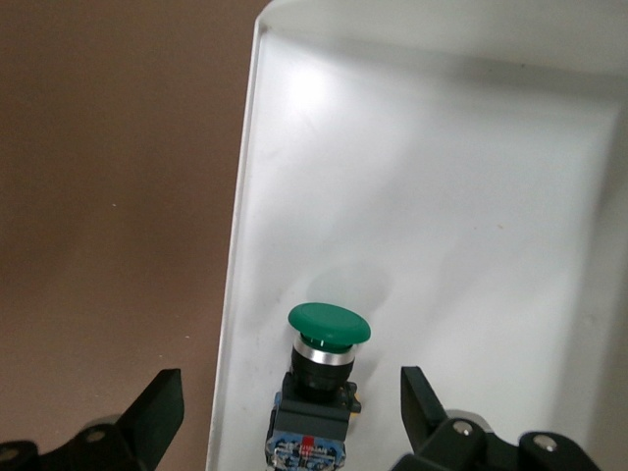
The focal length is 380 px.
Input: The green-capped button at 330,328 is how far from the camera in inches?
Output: 6.5 in.
